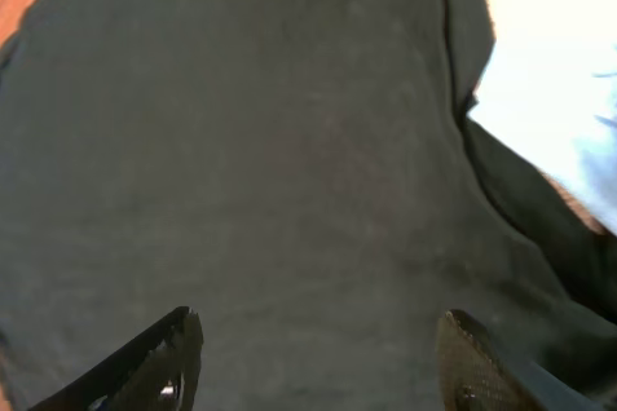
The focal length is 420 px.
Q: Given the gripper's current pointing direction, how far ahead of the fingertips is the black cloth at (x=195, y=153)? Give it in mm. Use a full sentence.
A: Only counting the approach direction, the black cloth at (x=195, y=153) is forward of the fingertip plane by 177 mm.
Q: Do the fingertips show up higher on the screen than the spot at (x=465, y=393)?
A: Yes.
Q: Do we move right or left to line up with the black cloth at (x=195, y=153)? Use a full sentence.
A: To bring the tool in line with the black cloth at (x=195, y=153), nudge it left.
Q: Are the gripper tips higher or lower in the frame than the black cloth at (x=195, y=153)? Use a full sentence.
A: In the frame, the gripper tips appear lower than the black cloth at (x=195, y=153).
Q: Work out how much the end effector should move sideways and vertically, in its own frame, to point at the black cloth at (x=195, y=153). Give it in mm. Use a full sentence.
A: The alignment correction needed for the black cloth at (x=195, y=153) in the gripper frame is 78 mm to the left and 26 mm down.
